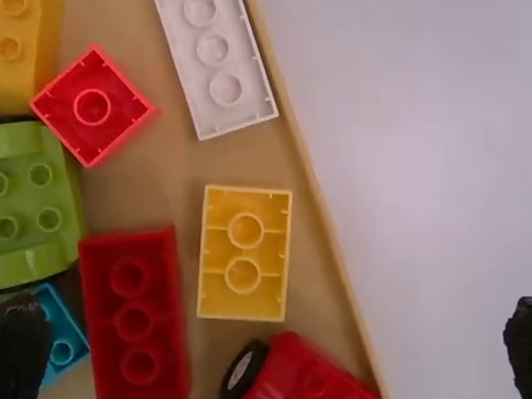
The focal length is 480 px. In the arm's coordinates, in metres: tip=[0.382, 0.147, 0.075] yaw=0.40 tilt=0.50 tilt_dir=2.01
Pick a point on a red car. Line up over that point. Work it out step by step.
Red car: pixel (303, 397)
Where the gripper would land: (280, 253)
Gap right in the image: about 0.007 m
Gap up in the image: about -0.052 m
Image right, in the arm's axes = (cos(yaw), sin(yaw)) = (cos(0.40), sin(0.40)) = (0.921, 0.389)
Image up, in the arm's axes = (-sin(yaw), cos(yaw)) = (-0.389, 0.921)
Move = gap right * image right + gap up * image up = 0.007 * (0.921, 0.389) + (-0.052) * (-0.389, 0.921) = (0.027, -0.045) m
Target = tip + move = (0.382, 0.147) + (0.027, -0.045) = (0.409, 0.102) m
Distance to move = sqrt(0.027^2 + (-0.045)^2) = 0.052 m
Lined up already (within 0.02 m)? 0.052 >= 0.02, so no
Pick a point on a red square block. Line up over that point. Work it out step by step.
Red square block: pixel (94, 107)
Where the gripper would land: (280, 253)
Gap right in the image: about -0.068 m
Gap up in the image: about 0.053 m
Image right, in the arm's axes = (cos(yaw), sin(yaw)) = (cos(0.40), sin(0.40)) = (0.921, 0.389)
Image up, in the arm's axes = (-sin(yaw), cos(yaw)) = (-0.389, 0.921)
Move = gap right * image right + gap up * image up = -0.068 * (0.921, 0.389) + 0.053 * (-0.389, 0.921) = (-0.083, 0.022) m
Target = tip + move = (0.382, 0.147) + (-0.083, 0.022) = (0.299, 0.169) m
Distance to move = sqrt((-0.083)^2 + 0.022^2) = 0.086 m
Lined up already (within 0.02 m)? 0.086 >= 0.02, so no
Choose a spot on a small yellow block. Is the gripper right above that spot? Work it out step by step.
Small yellow block: pixel (245, 253)
Where the gripper would land: (280, 253)
Gap right in the image: about -0.013 m
Gap up in the image: about 0.000 m
Image right, in the arm's axes = (cos(yaw), sin(yaw)) = (cos(0.40), sin(0.40)) = (0.921, 0.389)
Image up, in the arm's axes = (-sin(yaw), cos(yaw)) = (-0.389, 0.921)
Move = gap right * image right + gap up * image up = -0.013 * (0.921, 0.389) + 0.000 * (-0.389, 0.921) = (-0.012, -0.005) m
Target = tip + move = (0.382, 0.147) + (-0.012, -0.005) = (0.370, 0.142) m
Distance to move = sqrt((-0.012)^2 + (-0.005)^2) = 0.013 m
Lined up (within 0.02 m)? 0.013 < 0.02, so yes
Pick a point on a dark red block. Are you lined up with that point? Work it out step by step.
Dark red block: pixel (136, 319)
Where the gripper would land: (280, 253)
Gap right in the image: about -0.054 m
Gap up in the image: about -0.024 m
Image right, in the arm's axes = (cos(yaw), sin(yaw)) = (cos(0.40), sin(0.40)) = (0.921, 0.389)
Image up, in the arm's axes = (-sin(yaw), cos(yaw)) = (-0.389, 0.921)
Move = gap right * image right + gap up * image up = -0.054 * (0.921, 0.389) + (-0.024) * (-0.389, 0.921) = (-0.040, -0.043) m
Target = tip + move = (0.382, 0.147) + (-0.040, -0.043) = (0.342, 0.104) m
Distance to move = sqrt((-0.040)^2 + (-0.043)^2) = 0.059 m
Lined up (within 0.02 m)? 0.059 >= 0.02, so no
